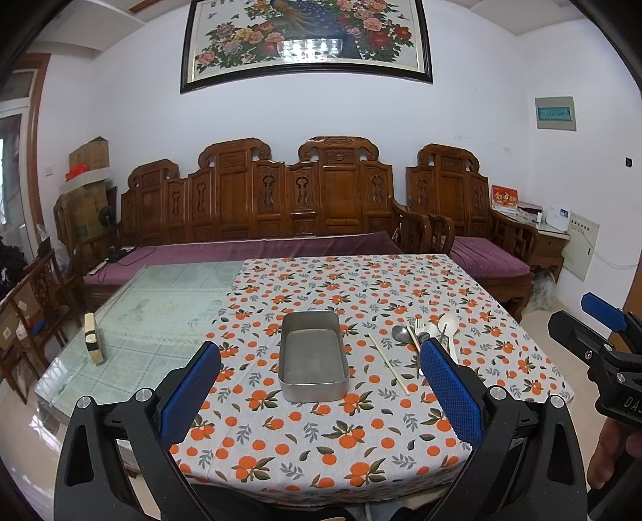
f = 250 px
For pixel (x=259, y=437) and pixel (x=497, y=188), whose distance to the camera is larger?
pixel (x=497, y=188)
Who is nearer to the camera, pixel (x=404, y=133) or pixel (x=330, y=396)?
pixel (x=330, y=396)
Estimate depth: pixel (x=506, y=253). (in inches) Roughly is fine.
48 inches
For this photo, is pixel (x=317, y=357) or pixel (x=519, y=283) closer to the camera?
pixel (x=317, y=357)
